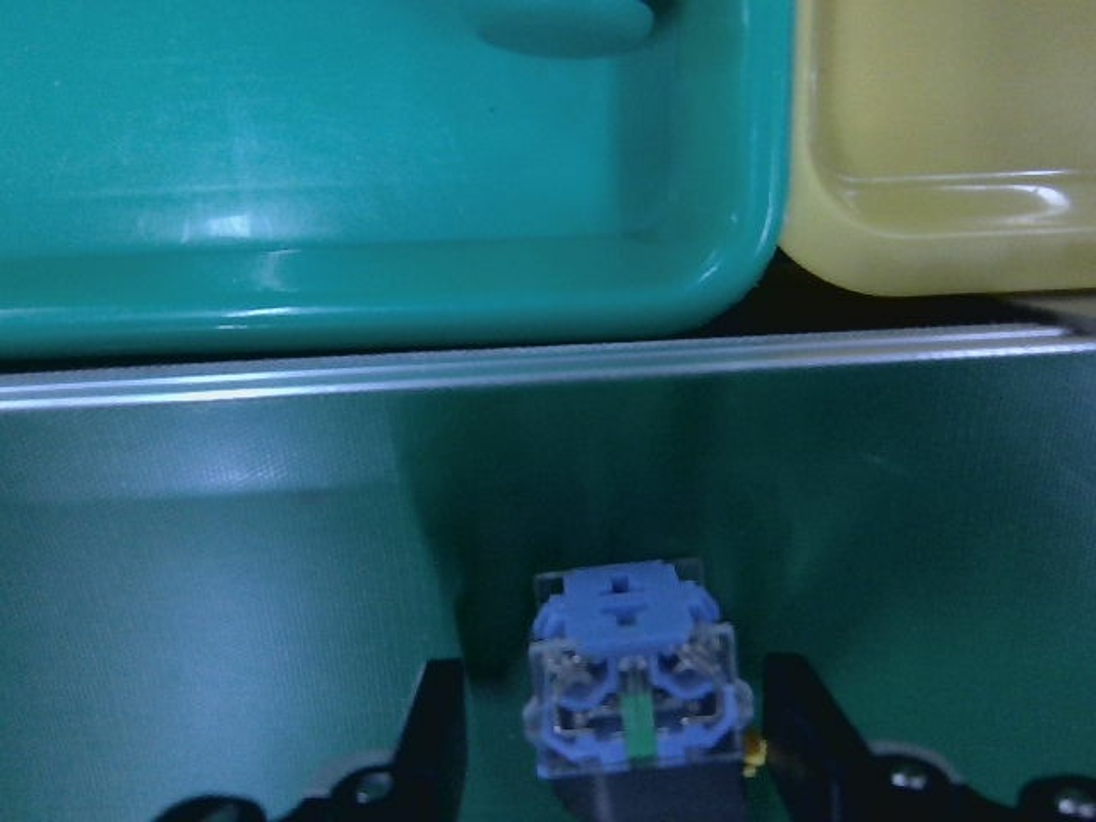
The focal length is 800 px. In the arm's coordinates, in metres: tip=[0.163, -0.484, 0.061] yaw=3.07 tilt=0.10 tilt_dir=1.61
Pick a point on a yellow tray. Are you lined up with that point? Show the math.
Yellow tray: at (946, 137)
Spot straight below the gripper: (610, 697)
Error right in the image ~ 0.086 m
Error up in the image ~ 0.112 m
Image right, in the arm's axes = (cos(yaw), sin(yaw)) = (cos(3.07), sin(3.07)) = (-0.997, 0.072)
Image up, in the arm's axes = (-sin(yaw), cos(yaw)) = (-0.072, -0.997)
Move = error right * image right + error up * image up = 0.086 * (-0.997, 0.072) + 0.112 * (-0.072, -0.997) = (-0.094, -0.105) m
Goal = tip + move = (0.163, -0.484) + (-0.094, -0.105) = (0.069, -0.589) m
Length of the move = sqrt((-0.094)**2 + (-0.105)**2) = 0.141 m
Lined up (within 0.02 m)? 0.141 >= 0.02, so no
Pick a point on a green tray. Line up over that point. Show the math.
Green tray: at (283, 175)
Spot straight below the gripper: (610, 697)
Error right in the image ~ -0.073 m
Error up in the image ~ 0.106 m
Image right, in the arm's axes = (cos(yaw), sin(yaw)) = (cos(3.07), sin(3.07)) = (-0.997, 0.072)
Image up, in the arm's axes = (-sin(yaw), cos(yaw)) = (-0.072, -0.997)
Move = error right * image right + error up * image up = -0.073 * (-0.997, 0.072) + 0.106 * (-0.072, -0.997) = (0.065, -0.111) m
Goal = tip + move = (0.163, -0.484) + (0.065, -0.111) = (0.228, -0.595) m
Length of the move = sqrt(0.065**2 + (-0.111)**2) = 0.129 m
Lined up already (within 0.02 m)? 0.129 >= 0.02, so no
